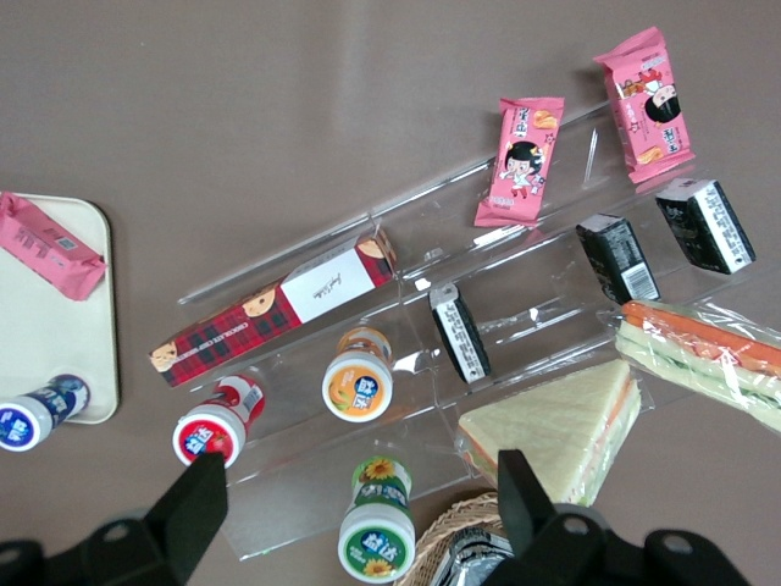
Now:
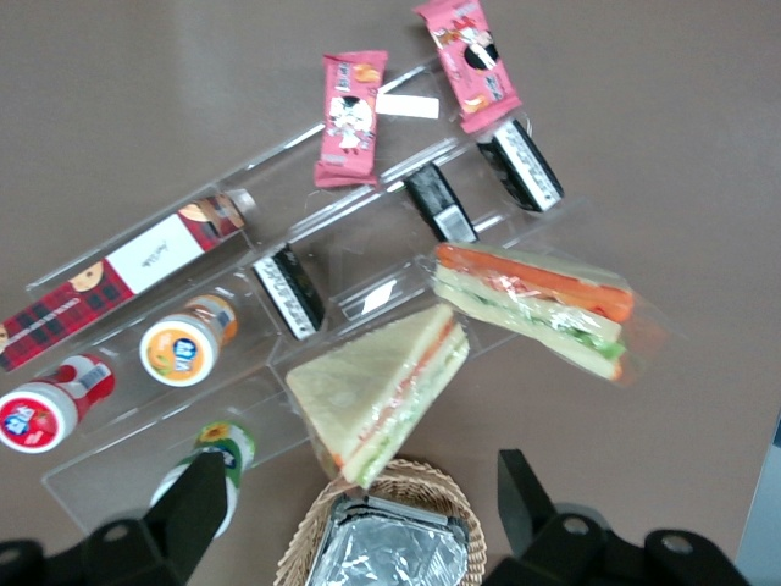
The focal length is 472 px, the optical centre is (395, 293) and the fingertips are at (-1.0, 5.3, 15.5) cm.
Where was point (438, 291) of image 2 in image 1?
[621, 347]
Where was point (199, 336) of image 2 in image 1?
[381, 375]
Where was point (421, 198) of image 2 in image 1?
[611, 253]
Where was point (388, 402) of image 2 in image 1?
[589, 459]
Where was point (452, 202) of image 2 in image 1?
[640, 259]
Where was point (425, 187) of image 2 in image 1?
[616, 243]
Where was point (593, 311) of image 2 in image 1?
out of view
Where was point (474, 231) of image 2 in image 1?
[656, 288]
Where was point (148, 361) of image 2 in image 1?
[328, 397]
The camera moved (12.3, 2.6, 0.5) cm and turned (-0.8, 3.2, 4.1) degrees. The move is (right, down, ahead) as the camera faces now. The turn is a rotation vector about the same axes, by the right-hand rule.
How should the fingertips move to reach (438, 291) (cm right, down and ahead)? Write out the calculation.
Match in image 1: (621, 347)
Lens distortion: small
Corrected for the turn = (621, 347) rotated by (0.8, -3.2, -4.1) degrees = (592, 324)
Disparity in x = 592 - 438 = 154 px
Pixels from centre = 592 - 395 = 197 px
Depth = (focal length · move right - pixels from centre · move ahead) / disparity = (472 · 12.3 - 197 · 0.5) / 154 = (5805.6 - 98.5) / 154 = 5707.1 / 154 = 37.1 cm
Right of the camera = (x - centre x) · depth / focal length = (438 - 395) · 37.1 / 472 = 3.4 cm
Down from the camera = (y - centre y) · depth / focal length = (291 - 293) · 37.1 / 472 = -0.2 cm
Offset = (right, down, depth) - fingertips = (3.4, -0.2, 37.1) - (-1.0, 5.3, 15.5) = (4.4, -5.5, 21.6) cm
If I closed now, would that point be between the fingertips? no
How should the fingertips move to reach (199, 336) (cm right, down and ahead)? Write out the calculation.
Match in image 1: (381, 375)
Lens distortion: small
Corrected for the turn = (381, 375) rotated by (0.8, -3.2, -4.1) degrees = (360, 370)
Disparity in x = 360 - 199 = 161 px
Pixels from centre = 360 - 395 = -35 px
Depth = (focal length · move right - pixels from centre · move ahead) / disparity = (472 · 12.3 - (-35) · 0.5) / 161 = (5805.6 - (-17.5)) / 161 = 5823.1 / 161 = 36.2 cm
Right of the camera ≈ -15.2 cm
Down from the camera ≈ 3.3 cm
Offset = (right, down, depth) - fingertips = (-15.2, 3.3, 36.2) - (-1.0, 5.3, 15.5) = (-14.2, -2.0, 20.7) cm
If I closed now, would that point be between the fingertips? no
